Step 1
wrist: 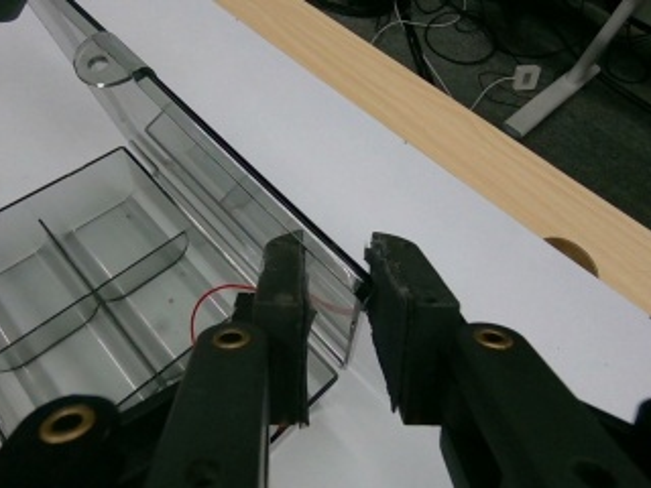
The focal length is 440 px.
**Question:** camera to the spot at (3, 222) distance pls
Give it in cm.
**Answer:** 22.4

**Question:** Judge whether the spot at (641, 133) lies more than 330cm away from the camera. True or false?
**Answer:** False.

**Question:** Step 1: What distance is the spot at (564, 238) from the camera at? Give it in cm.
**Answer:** 35.2

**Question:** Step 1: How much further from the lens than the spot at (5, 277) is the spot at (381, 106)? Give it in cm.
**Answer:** 15.3

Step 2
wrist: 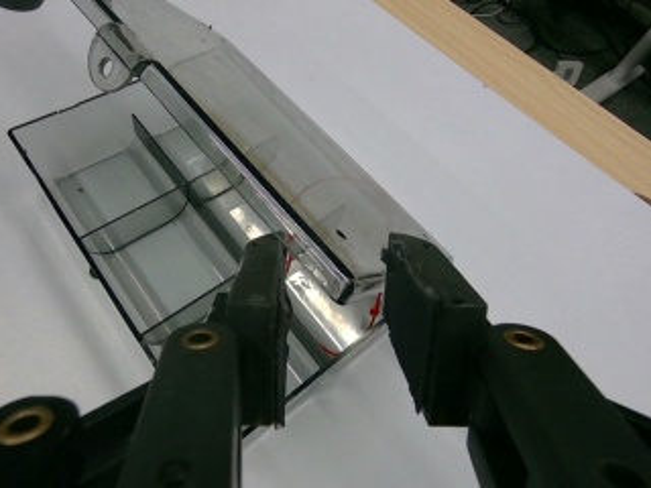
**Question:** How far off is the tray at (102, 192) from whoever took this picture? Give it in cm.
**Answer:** 24.6

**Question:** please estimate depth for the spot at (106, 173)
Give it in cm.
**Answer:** 25.2

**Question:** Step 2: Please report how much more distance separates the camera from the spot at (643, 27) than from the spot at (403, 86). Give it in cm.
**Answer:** 133.8

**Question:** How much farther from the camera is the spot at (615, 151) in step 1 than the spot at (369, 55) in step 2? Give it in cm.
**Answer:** 102.2

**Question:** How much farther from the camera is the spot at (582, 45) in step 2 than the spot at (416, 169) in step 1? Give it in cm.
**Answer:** 122.0

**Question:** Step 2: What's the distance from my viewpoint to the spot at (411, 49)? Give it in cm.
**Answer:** 35.7

